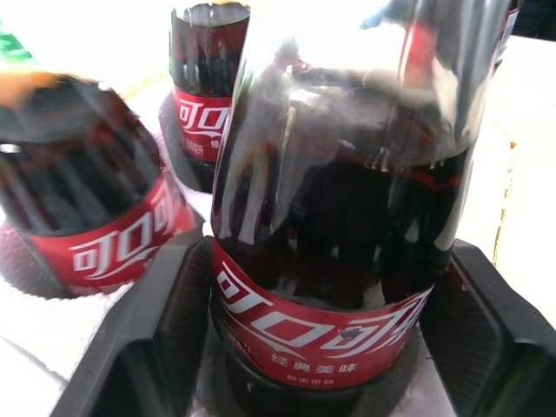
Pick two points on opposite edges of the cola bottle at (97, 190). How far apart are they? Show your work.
True span ≈ 5.7 cm
Edges: (97, 82), (97, 291)
Apparent span = 291 − 82 = 209 px
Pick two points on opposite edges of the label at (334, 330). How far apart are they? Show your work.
True span ≈ 3.9 cm
Edges: (222, 306), (404, 345)
Apparent span = √((404 − 222)² + (345 − 306)²) = 186 px
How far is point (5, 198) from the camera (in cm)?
8.4
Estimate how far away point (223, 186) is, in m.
0.064
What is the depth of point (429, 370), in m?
0.086
